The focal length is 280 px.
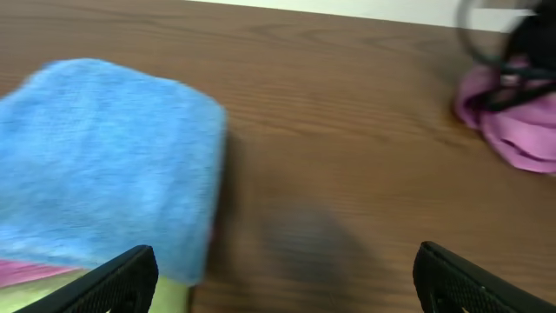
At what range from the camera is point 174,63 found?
1.276 ft

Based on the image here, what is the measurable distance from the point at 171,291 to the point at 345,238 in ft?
0.451

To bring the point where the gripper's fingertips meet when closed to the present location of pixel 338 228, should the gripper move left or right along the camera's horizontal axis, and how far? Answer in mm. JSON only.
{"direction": "right", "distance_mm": 51}

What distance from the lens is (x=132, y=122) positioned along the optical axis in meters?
0.174

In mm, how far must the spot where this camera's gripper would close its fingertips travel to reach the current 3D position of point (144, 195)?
94

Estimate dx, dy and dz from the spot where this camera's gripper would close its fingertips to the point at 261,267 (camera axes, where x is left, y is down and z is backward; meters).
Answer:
(0.013, 0.050, -0.118)

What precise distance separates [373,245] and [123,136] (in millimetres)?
203

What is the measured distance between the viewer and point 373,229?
0.244 metres

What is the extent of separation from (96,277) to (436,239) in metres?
0.254

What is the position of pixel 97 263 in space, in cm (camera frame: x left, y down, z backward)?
(8.5, 4.9, -13.0)

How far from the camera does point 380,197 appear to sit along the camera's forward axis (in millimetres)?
267

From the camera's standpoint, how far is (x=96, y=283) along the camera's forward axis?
67mm

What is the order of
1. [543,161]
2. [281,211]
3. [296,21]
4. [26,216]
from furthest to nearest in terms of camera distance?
[296,21] > [543,161] > [281,211] > [26,216]

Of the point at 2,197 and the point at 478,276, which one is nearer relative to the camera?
the point at 478,276

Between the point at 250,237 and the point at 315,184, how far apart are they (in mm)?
81

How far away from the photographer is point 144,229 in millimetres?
143

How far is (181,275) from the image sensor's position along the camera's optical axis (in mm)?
144

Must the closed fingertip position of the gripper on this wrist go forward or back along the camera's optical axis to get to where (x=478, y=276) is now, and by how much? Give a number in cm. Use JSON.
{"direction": "back", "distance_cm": 2.7}

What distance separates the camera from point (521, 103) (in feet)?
0.847

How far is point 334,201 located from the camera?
10.25 inches

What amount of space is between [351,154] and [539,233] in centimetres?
18.3

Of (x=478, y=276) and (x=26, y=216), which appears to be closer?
(x=478, y=276)

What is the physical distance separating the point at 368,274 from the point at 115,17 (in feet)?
1.736

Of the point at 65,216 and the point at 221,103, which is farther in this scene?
the point at 221,103

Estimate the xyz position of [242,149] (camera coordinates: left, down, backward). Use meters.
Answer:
(0.039, -0.007, -0.293)

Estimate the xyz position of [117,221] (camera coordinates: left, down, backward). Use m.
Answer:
(0.082, 0.032, -0.141)

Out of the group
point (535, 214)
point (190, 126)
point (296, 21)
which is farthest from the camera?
point (296, 21)
